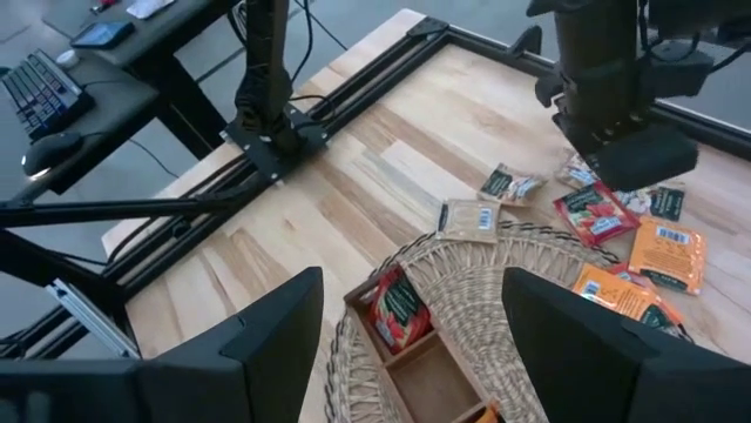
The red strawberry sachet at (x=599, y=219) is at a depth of 447 millimeters.
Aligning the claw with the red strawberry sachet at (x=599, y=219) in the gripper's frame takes 251 millimeters to the right and 107 millimeters down.
